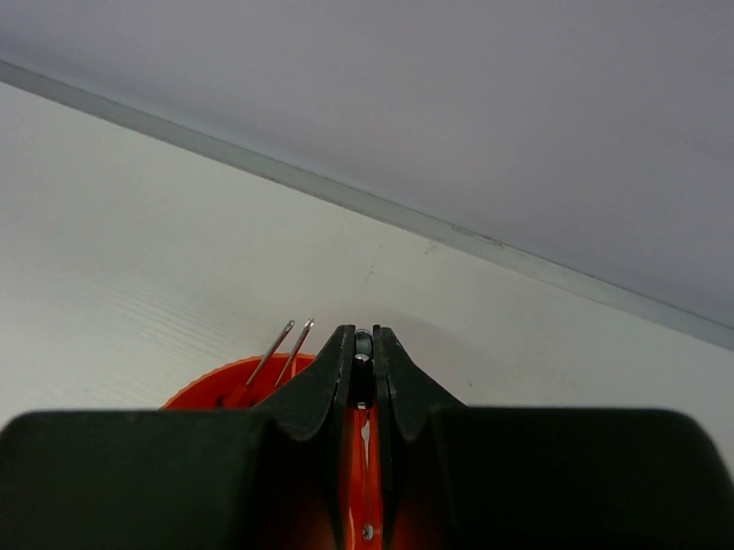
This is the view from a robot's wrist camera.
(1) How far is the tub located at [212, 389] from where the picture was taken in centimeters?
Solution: 21
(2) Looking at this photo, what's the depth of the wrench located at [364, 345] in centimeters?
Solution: 12
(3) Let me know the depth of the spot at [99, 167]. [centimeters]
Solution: 35
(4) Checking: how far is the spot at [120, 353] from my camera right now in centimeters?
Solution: 30
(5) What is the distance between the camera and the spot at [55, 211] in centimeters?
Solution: 33
